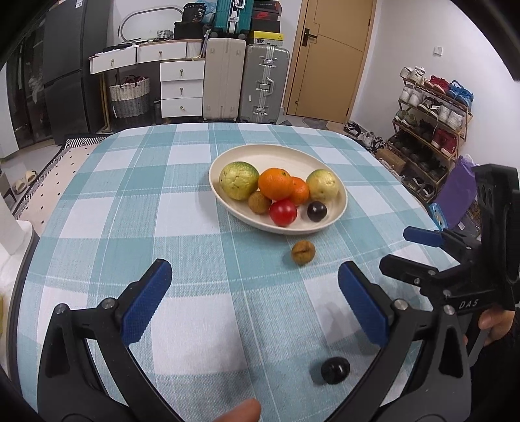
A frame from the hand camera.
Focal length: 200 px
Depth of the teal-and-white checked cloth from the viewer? about 6.7 inches
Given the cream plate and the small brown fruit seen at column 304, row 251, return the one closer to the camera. the small brown fruit
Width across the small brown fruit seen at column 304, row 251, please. about 1.1 inches
